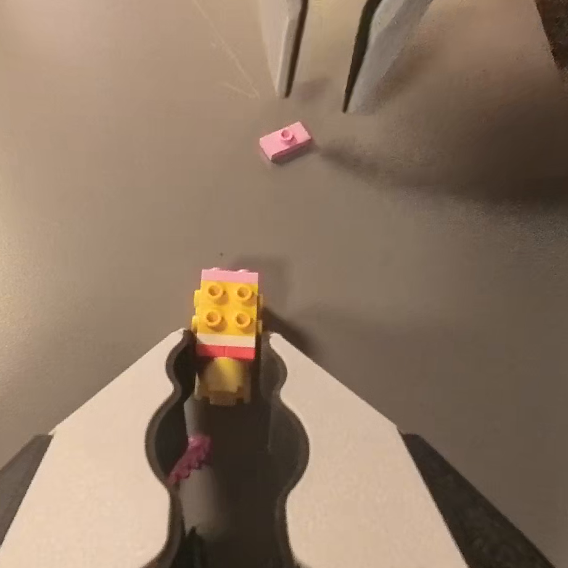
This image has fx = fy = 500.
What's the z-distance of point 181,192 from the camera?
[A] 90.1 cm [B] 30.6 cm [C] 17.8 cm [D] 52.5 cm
C

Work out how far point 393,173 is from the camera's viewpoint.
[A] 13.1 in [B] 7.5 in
B

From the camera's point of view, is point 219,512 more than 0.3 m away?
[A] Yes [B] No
B

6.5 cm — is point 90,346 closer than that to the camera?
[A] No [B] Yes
A

